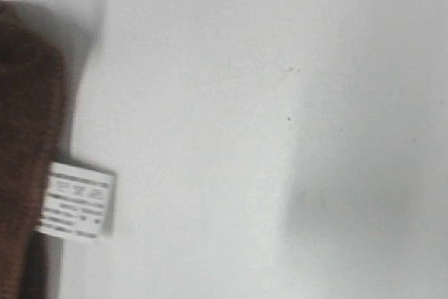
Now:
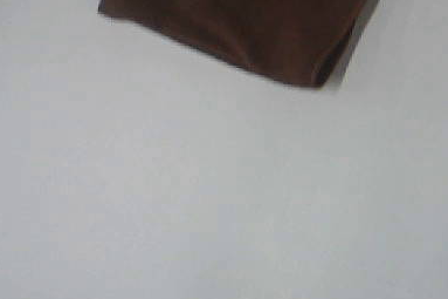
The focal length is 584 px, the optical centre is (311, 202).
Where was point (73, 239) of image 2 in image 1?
out of view
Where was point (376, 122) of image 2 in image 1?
out of view
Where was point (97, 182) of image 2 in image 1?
out of view
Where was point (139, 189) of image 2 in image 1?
out of view
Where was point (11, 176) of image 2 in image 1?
out of view
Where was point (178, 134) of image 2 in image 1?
out of view
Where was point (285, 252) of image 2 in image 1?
out of view
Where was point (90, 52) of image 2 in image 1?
out of view
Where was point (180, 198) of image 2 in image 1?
out of view
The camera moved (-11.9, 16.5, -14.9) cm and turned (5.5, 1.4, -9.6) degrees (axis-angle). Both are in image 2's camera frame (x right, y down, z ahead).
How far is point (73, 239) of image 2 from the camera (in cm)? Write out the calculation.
In image 1: out of view, so can't triangulate
Depth by eye ≈ 41.3 cm
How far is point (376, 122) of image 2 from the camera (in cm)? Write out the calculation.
In image 1: out of view, so can't triangulate
Depth by eye ≈ 36.1 cm
